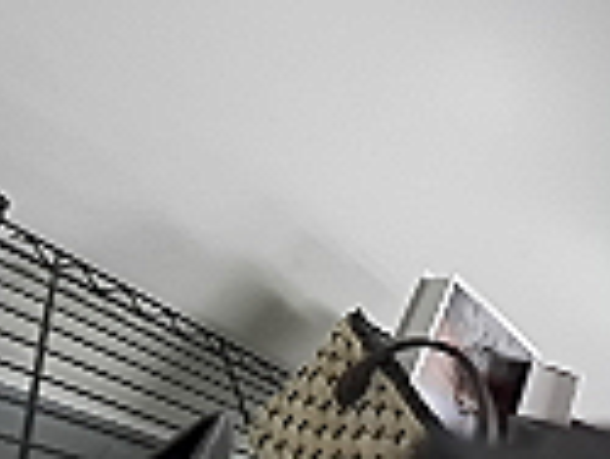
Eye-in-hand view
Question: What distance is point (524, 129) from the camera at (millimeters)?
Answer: Somewhere near 734mm.

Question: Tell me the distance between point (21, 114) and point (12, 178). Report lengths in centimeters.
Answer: roughly 6.7cm

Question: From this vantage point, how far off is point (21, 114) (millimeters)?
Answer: Around 425mm.

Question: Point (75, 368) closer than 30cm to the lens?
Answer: No.

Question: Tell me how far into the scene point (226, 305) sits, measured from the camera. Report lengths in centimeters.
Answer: The depth is 62.0cm.

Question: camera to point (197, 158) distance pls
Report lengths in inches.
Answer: The depth is 20.6in.

